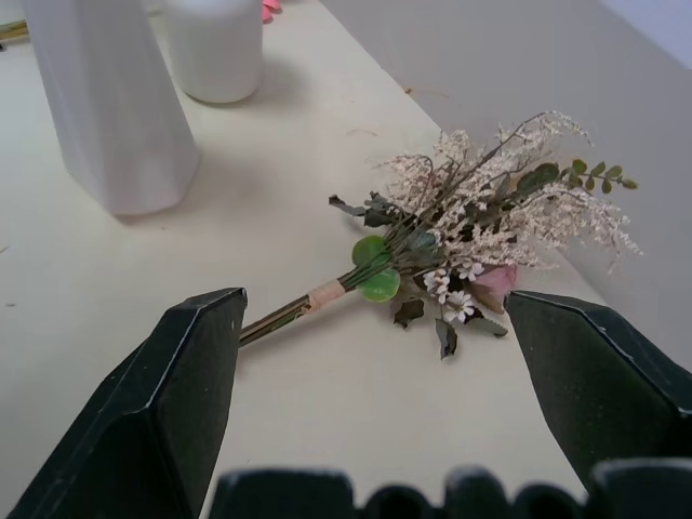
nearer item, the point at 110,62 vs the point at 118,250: point at 110,62
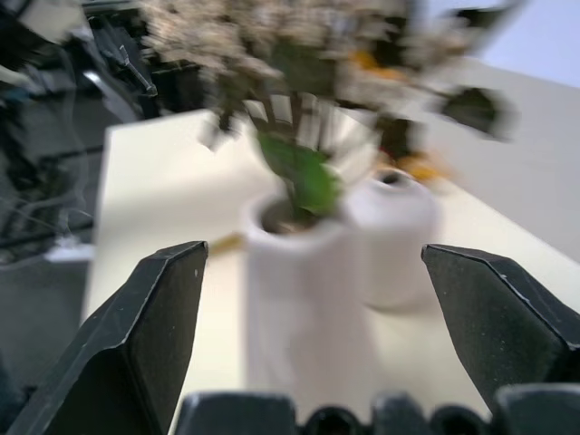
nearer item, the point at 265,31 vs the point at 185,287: point at 185,287
